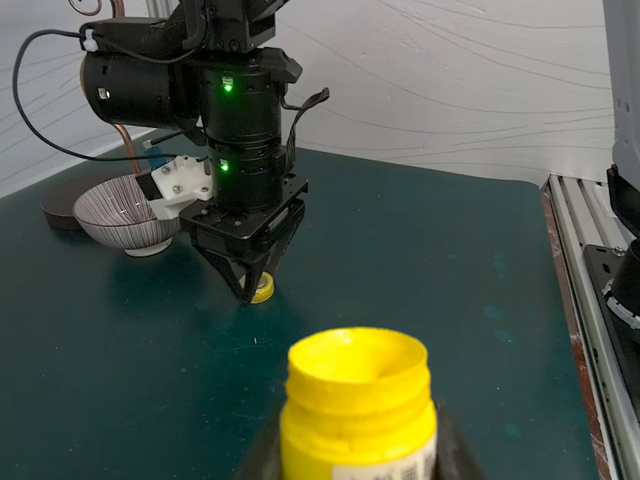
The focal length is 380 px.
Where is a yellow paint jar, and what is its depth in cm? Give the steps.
Location: (357, 417)
Opposite edges: (281, 445), (435, 445)
Span in pixels = 435 - 281 = 154 px
Actual span ≈ 2.9 cm
Depth = focal length × actual span / span in pixels = 380 × 2.9 / 154 = 7.2 cm
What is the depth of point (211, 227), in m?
0.277
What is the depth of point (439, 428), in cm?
7.9
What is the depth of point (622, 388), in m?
0.302
